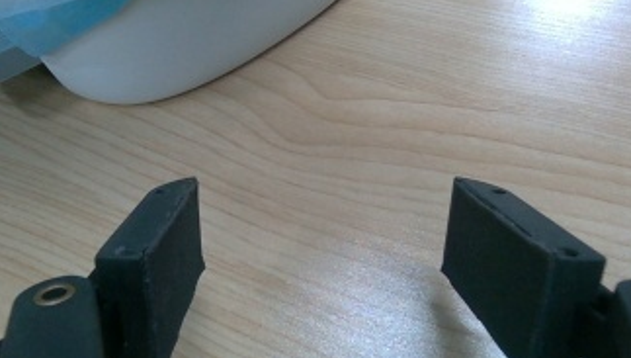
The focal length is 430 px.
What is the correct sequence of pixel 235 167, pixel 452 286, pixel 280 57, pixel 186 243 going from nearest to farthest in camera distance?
pixel 186 243, pixel 452 286, pixel 235 167, pixel 280 57

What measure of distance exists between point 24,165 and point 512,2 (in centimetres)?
21.4

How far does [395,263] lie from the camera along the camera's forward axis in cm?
12.4

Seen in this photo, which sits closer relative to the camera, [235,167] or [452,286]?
[452,286]

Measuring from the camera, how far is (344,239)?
129mm

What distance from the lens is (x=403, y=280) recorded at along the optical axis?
120mm

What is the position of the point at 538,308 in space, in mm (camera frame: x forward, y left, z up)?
(70, -35, -21)

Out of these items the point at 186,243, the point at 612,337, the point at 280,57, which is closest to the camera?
the point at 612,337

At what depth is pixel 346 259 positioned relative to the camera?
0.125 m

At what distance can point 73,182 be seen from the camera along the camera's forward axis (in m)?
0.149

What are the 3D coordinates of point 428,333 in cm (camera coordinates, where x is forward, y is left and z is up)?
(11.1, -2.9, -4.0)

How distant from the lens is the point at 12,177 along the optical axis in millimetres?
153

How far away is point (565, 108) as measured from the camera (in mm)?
154

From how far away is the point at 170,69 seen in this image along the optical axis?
15.7cm

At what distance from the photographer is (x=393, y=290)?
0.119 meters

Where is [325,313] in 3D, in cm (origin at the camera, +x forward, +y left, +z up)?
(11.6, -0.3, -3.7)

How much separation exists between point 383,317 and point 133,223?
71 millimetres

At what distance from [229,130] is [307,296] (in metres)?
0.072

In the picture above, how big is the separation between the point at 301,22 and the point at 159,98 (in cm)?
7.0

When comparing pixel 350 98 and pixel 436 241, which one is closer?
pixel 436 241

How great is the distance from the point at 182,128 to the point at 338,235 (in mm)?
76

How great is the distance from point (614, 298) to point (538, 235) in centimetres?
1.3
